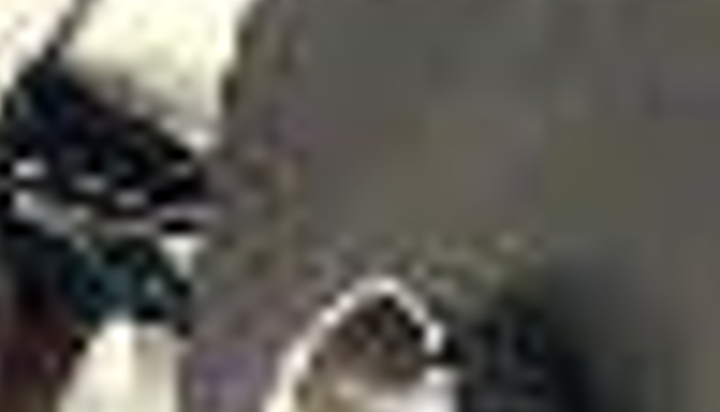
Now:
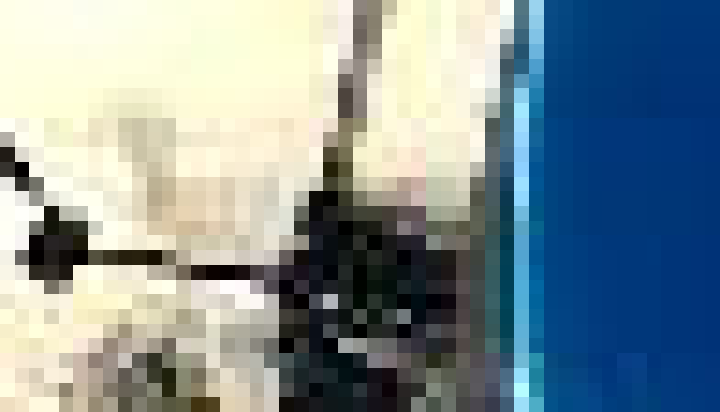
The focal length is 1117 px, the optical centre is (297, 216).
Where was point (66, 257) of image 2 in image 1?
out of view
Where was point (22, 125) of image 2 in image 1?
out of view
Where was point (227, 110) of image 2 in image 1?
out of view
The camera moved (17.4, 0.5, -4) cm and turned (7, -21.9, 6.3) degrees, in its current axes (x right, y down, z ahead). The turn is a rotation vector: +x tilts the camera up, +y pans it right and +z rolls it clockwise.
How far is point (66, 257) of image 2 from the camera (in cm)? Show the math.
In image 1: out of view, so can't triangulate
Estimated depth ≈ 149.3 cm
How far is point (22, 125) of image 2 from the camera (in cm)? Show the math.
In image 1: out of view, so can't triangulate
Estimated depth ≈ 149.0 cm
